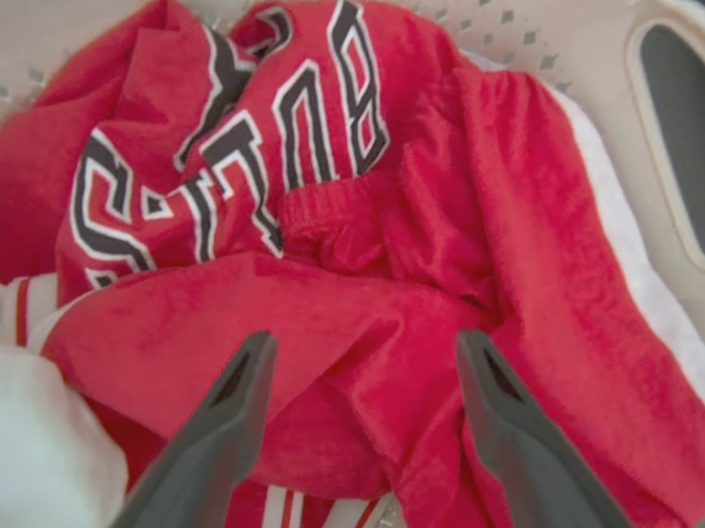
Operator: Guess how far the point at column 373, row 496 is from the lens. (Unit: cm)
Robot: about 16.8 cm
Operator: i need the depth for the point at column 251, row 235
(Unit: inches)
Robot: about 7.0 in
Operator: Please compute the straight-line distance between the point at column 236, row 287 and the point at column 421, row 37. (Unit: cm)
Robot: about 13.3 cm
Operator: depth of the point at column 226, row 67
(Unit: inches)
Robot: about 6.6 in
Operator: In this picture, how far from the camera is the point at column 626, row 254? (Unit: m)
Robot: about 0.176 m
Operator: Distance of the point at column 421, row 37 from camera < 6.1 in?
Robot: nope
